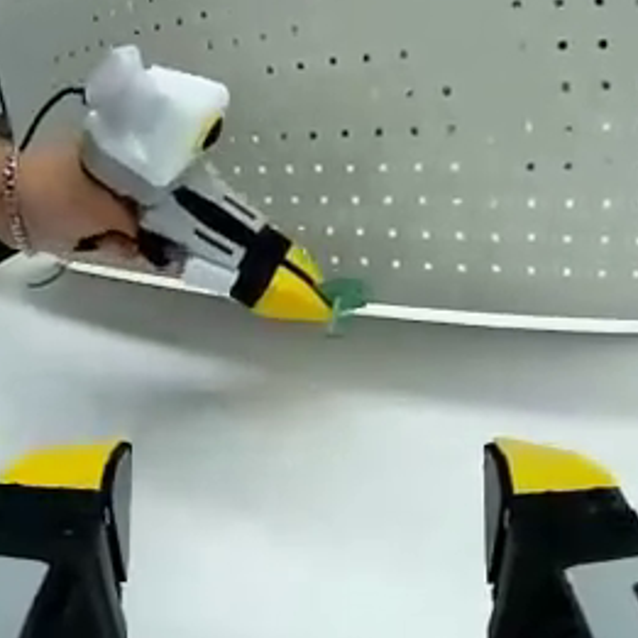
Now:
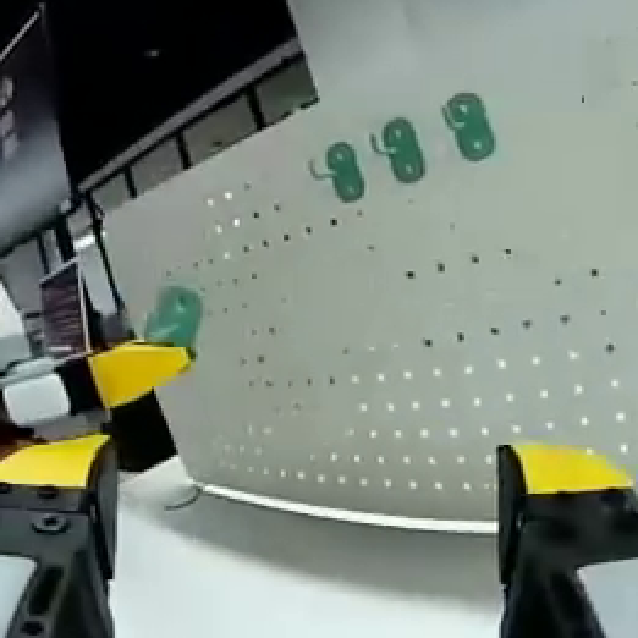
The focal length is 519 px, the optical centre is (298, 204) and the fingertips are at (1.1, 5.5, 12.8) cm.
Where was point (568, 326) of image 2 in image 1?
[417, 138]
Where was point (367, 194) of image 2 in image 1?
out of view
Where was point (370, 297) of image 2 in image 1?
[225, 64]
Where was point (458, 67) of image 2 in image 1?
out of view
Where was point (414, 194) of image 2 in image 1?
out of view
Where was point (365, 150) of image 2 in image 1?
out of view
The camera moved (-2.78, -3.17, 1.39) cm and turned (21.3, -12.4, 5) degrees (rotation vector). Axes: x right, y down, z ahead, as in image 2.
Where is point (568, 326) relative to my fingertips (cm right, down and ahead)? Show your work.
In image 1: (417, 138)
Lens distortion: too large to triangulate
Depth ≈ 29.5 cm
Right of the camera ≈ 17.4 cm
Down from the camera ≈ 7.8 cm
Offset = (right, down, depth) - fingertips = (17.4, 7.8, 29.5) - (1.1, 5.5, 12.8) = (16.3, 2.3, 16.7) cm
Between the fingers? no
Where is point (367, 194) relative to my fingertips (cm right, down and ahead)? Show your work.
In image 1: out of view, so can't triangulate
Depth ≈ 37.7 cm
Right of the camera = (x - centre x) * depth / focal length = (367 - 298) * 37.7 / 519 = 5.0 cm
Down from the camera = (y - centre y) * depth / focal length = (194 - 204) * 37.7 / 519 = -0.7 cm
Offset = (right, down, depth) - fingertips = (5.0, -0.7, 37.7) - (1.1, 5.5, 12.8) = (3.9, -6.2, 24.9) cm
Between the fingers? no
